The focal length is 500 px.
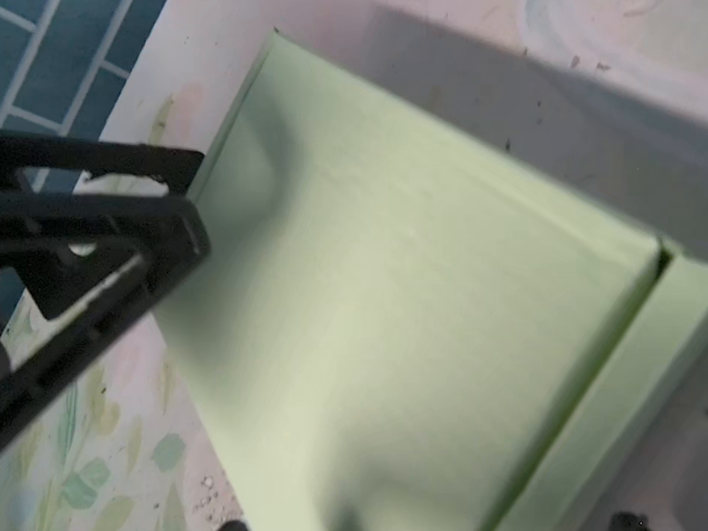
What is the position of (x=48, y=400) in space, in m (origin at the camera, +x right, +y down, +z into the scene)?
(-0.067, 0.028, 0.124)

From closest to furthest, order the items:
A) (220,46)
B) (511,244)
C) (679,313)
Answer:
(679,313) < (511,244) < (220,46)

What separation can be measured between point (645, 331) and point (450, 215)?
0.04 metres

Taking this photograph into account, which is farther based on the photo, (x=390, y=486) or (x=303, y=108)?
(x=303, y=108)

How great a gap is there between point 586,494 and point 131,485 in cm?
23.8

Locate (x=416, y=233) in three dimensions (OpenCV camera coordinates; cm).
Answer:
(1.5, -0.6, 11.0)

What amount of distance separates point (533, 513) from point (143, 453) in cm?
22.3

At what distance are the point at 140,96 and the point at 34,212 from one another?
28.9 centimetres

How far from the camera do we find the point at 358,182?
0.416 feet

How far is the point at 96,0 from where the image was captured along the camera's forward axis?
16.80 inches

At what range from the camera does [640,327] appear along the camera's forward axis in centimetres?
7.5

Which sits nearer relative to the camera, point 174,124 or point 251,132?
point 251,132

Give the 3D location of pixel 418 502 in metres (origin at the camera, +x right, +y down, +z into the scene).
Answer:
(0.013, 0.042, 0.096)

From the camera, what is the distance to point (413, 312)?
10.6cm

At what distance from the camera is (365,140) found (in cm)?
12.9

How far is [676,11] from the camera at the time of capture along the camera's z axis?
0.12 m

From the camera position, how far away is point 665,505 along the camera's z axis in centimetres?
10.2

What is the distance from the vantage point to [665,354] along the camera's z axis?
0.237 feet

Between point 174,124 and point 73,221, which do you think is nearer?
point 73,221

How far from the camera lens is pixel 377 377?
0.358ft

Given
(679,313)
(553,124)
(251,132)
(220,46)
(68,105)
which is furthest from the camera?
(68,105)

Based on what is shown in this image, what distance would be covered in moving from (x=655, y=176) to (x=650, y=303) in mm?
58

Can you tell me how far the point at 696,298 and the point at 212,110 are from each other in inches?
10.64
